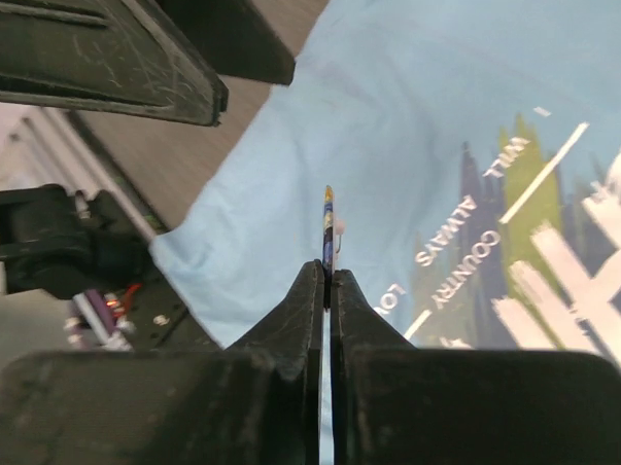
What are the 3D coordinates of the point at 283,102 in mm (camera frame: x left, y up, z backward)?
(27, 132, -454)

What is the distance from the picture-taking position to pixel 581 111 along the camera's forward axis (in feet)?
1.08

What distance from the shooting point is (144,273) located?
1.593 feet

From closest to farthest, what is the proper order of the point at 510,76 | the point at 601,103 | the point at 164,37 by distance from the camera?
the point at 164,37, the point at 601,103, the point at 510,76

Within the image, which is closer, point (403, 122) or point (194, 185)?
point (403, 122)

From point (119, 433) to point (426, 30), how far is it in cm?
43.4

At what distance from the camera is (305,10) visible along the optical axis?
46.5cm

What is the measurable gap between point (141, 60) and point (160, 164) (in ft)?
1.37

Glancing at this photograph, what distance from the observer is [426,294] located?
358 mm

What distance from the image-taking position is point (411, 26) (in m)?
0.41

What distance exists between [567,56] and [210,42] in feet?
0.96

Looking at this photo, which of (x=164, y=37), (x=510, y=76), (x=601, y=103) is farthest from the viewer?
(x=510, y=76)

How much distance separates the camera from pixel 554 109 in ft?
1.11

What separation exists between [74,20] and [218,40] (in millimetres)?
80

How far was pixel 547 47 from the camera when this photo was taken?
1.141 feet

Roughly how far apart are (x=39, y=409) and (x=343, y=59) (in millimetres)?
442

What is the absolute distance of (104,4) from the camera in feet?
0.39

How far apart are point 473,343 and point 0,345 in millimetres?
572

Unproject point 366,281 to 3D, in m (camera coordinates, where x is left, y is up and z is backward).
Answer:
(-0.048, -0.042, -0.382)

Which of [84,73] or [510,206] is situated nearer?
[84,73]

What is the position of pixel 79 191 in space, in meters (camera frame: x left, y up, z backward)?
(0.273, 0.048, -0.543)

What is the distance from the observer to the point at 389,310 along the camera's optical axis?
0.37 metres

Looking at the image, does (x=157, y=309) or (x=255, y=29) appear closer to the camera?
(x=255, y=29)
